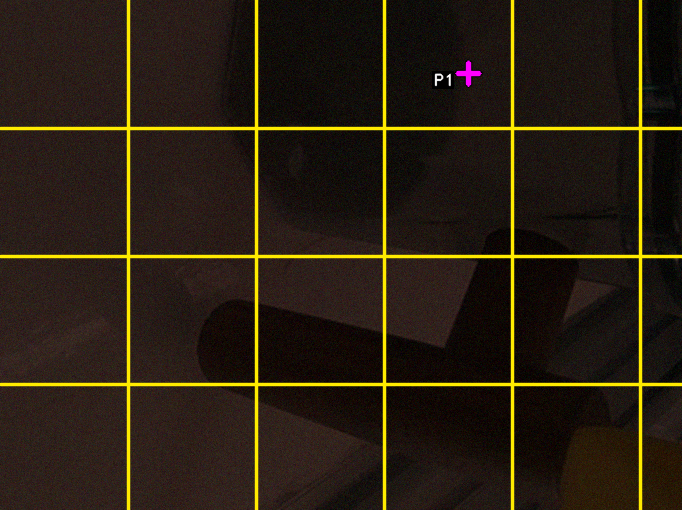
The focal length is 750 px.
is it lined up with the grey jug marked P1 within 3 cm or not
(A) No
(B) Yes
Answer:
A
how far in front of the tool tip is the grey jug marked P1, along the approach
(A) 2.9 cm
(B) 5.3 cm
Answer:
B
